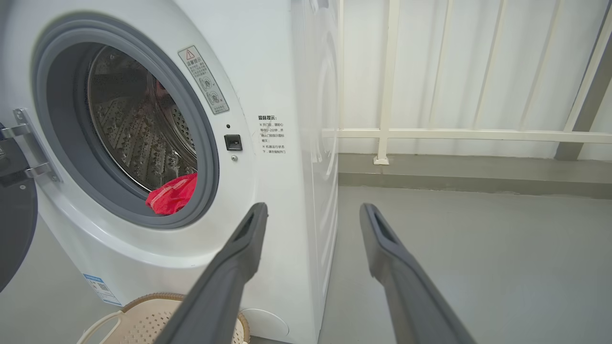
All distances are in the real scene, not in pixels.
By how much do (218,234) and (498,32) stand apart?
1239mm

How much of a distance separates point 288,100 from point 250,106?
0.149 ft

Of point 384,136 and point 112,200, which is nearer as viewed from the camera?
point 112,200

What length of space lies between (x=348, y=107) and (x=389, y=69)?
0.25m

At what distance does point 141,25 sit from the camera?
266 mm

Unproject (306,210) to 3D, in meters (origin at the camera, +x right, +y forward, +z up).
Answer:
(0.002, 0.327, -0.029)

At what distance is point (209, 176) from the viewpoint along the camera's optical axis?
346mm

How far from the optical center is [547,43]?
83.8 cm

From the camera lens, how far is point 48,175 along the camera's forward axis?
424mm

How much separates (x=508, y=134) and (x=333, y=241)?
0.98 m

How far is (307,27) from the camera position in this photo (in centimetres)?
26.2

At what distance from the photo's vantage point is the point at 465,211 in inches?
36.37

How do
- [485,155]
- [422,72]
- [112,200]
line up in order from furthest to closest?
[485,155] > [422,72] > [112,200]

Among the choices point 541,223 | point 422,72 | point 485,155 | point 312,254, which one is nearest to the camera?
point 312,254

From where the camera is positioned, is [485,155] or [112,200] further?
[485,155]

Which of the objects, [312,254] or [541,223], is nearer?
[312,254]

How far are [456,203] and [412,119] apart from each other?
447mm

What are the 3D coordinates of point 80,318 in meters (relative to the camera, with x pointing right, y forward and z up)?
(-0.612, 0.608, -0.351)

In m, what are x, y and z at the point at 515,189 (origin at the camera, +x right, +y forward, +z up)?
(0.914, 0.985, 0.003)

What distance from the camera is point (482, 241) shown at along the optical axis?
2.527 ft

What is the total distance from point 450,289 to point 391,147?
814mm

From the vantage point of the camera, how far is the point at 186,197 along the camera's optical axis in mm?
440

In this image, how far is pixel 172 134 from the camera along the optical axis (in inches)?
30.14
